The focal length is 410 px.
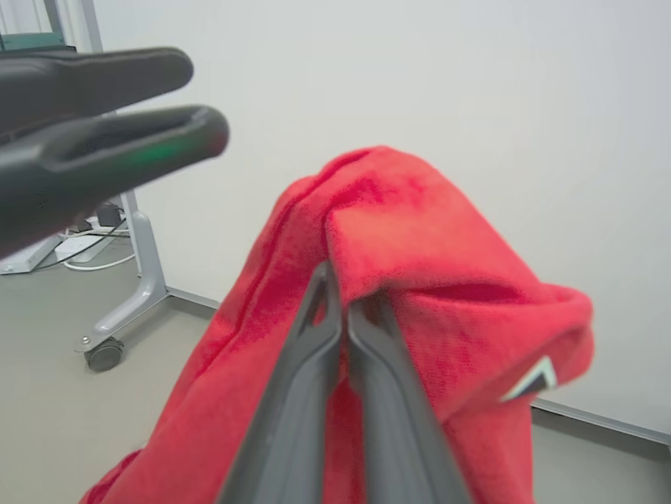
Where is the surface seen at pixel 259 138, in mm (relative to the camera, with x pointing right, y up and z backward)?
(-113, 168, -612)

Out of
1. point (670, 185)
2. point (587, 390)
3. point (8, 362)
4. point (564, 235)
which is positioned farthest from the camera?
point (8, 362)

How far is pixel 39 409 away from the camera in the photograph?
69.3 cm

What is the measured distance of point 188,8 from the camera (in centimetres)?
56.4

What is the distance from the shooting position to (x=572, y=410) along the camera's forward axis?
59.9 centimetres

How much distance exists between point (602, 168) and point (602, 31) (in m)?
0.141

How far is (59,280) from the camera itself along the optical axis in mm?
1032

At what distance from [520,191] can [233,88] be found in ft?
1.371

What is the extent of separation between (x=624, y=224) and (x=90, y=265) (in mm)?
1173

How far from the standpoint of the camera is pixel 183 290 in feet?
2.805

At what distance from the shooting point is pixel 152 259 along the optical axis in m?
0.837

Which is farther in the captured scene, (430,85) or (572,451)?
(572,451)

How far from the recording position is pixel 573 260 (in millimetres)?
500

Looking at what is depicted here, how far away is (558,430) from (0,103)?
791mm

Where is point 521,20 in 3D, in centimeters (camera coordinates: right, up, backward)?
(19.2, 24.0, -41.3)

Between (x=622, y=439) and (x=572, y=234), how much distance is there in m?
0.403

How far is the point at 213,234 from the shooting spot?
2.441 feet

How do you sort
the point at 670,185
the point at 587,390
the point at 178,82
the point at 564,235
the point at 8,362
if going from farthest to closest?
the point at 8,362 → the point at 587,390 → the point at 564,235 → the point at 670,185 → the point at 178,82

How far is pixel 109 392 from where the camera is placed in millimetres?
729

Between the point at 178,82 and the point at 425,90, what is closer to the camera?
the point at 178,82

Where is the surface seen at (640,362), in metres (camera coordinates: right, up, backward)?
(0.406, -0.148, -0.523)

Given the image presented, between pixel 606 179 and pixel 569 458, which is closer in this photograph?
pixel 606 179

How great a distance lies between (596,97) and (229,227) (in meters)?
0.561
